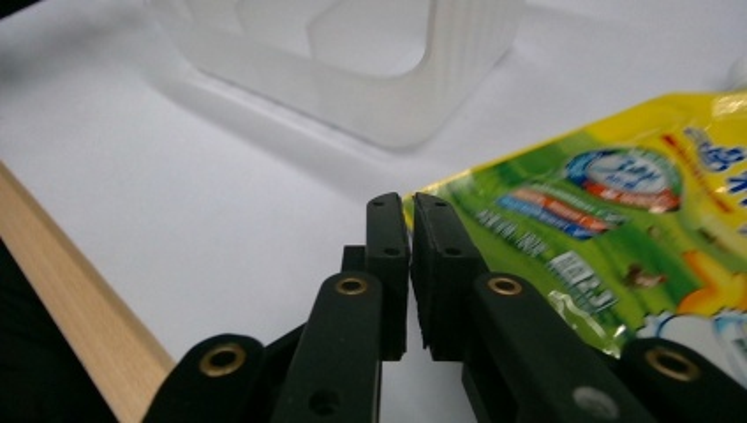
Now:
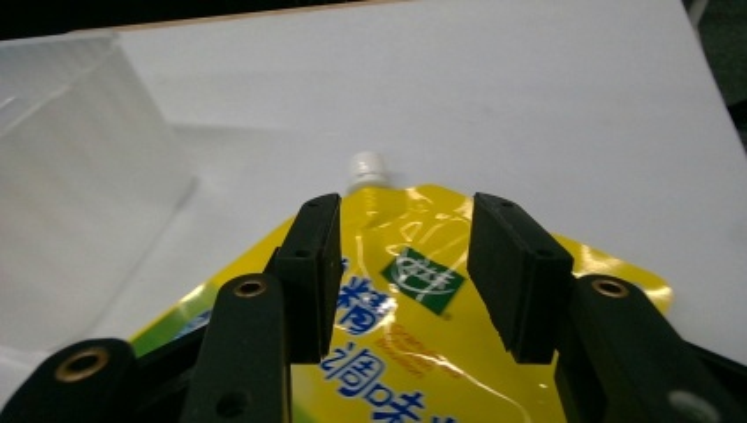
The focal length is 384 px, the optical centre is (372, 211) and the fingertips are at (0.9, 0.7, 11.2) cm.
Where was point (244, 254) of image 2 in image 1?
[586, 125]
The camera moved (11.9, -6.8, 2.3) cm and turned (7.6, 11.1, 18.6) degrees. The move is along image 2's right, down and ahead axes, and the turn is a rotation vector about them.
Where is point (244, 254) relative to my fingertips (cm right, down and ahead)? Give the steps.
In image 1: (586, 125)
Lens distortion: small
Without the rotation = (586, 125) rotated by (-7.6, -11.1, -18.6) degrees = (468, 135)
Shift in x = 468 - 244 = 224 px
Pixels from centre = 468 - 372 = 96 px
Depth = (focal length · move right - pixels from centre · move ahead) / shift = (384 · 11.9 - 96 · 2.3) / 224 = (4569.6 - 220.8) / 224 = 4348.8 / 224 = 19.4 cm
Right of the camera = (x - centre x) · depth / focal length = (244 - 372) · 19.4 / 384 = -6.5 cm
Down from the camera = (y - centre y) · depth / focal length = (254 - 211) · 19.4 / 384 = 2.2 cm
From the fingertips = (right, down, depth) - fingertips = (-6.5, 2.2, 19.4) - (0.9, 0.7, 11.2) = (-7.4, 1.5, 8.2) cm
Is that point where the fingertips would close? no
